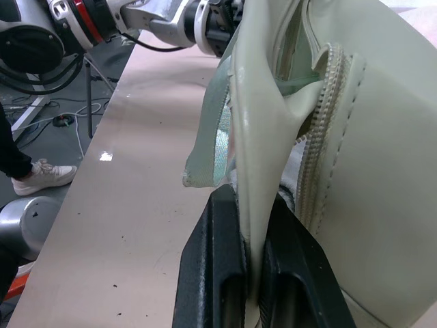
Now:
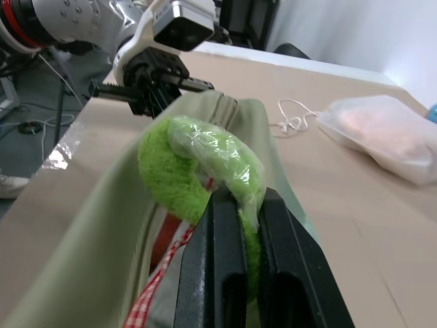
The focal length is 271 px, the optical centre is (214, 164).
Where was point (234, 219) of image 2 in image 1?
on the gripper
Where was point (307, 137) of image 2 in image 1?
hidden
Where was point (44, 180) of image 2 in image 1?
[109, 126]
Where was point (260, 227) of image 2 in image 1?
on the gripper
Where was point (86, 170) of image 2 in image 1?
[143, 115]
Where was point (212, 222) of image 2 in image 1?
on the gripper
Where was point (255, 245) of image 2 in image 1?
on the gripper
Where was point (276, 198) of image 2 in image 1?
on the gripper
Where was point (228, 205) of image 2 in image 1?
on the gripper
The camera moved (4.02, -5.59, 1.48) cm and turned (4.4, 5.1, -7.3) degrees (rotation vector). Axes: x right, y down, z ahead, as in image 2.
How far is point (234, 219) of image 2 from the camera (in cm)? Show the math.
Match in image 1: it moves with the camera, so can't triangulate
Estimated depth ≈ 6.7 cm
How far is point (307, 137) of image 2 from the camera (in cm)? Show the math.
Match in image 1: hidden, so can't triangulate
Estimated depth ≈ 44.5 cm
